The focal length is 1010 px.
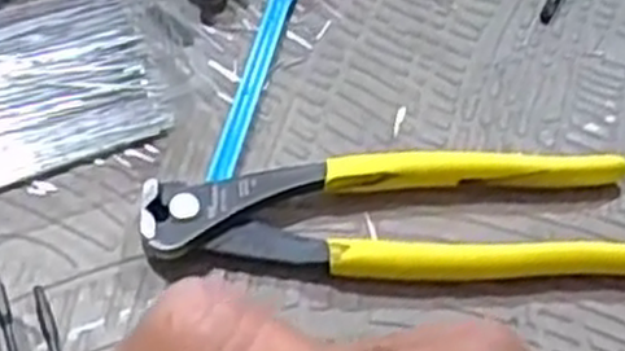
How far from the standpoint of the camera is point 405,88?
15.00 inches

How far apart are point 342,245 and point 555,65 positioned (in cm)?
12.0

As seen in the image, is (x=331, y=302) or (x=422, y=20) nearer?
(x=331, y=302)

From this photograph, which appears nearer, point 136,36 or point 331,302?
point 331,302

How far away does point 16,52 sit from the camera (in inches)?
14.92

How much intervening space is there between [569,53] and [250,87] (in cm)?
12.4

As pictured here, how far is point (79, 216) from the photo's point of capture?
34.5 centimetres

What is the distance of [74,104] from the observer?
1.215 feet

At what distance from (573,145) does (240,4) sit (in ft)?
0.46

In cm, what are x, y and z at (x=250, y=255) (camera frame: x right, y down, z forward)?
(-2.0, 2.6, 33.2)

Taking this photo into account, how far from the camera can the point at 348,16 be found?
0.40m

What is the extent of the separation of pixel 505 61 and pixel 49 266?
186 mm

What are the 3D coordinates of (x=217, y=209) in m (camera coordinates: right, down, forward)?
(-0.032, 0.011, 0.334)

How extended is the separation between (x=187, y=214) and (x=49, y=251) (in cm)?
4.9

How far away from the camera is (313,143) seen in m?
0.36

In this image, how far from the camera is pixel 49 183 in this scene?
0.35 metres

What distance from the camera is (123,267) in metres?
0.34

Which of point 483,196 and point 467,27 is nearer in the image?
point 483,196

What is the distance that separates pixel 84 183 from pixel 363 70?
113 millimetres

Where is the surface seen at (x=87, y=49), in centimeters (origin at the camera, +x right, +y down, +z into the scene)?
(-8.6, -4.8, 38.4)

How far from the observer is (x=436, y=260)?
32.6cm
